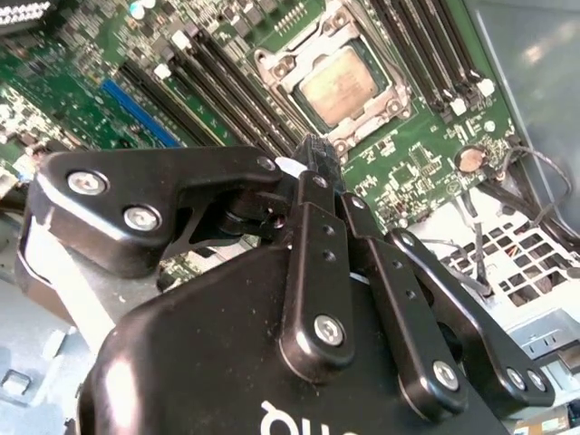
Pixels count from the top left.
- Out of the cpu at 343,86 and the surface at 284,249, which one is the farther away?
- The cpu at 343,86
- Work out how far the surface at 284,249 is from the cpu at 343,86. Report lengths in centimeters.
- About 18.1 centimeters
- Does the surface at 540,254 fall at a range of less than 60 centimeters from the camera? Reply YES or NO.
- YES
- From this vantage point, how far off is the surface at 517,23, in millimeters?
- About 194 millimeters
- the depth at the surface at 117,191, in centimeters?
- About 7.7 centimeters
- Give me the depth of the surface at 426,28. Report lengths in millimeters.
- About 231 millimeters
